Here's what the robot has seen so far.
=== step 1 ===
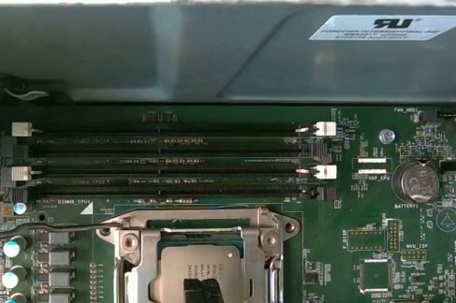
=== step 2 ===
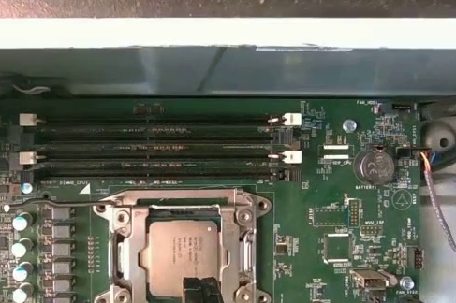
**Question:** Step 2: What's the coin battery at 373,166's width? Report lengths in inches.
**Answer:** 0.9

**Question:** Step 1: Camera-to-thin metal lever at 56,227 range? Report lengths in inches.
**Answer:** 7.1

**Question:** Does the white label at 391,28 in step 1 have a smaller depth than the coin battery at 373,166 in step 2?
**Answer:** yes

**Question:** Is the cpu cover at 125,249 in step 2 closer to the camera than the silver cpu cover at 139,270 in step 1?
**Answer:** no

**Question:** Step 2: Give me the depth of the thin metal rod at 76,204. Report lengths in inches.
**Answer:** 7.6

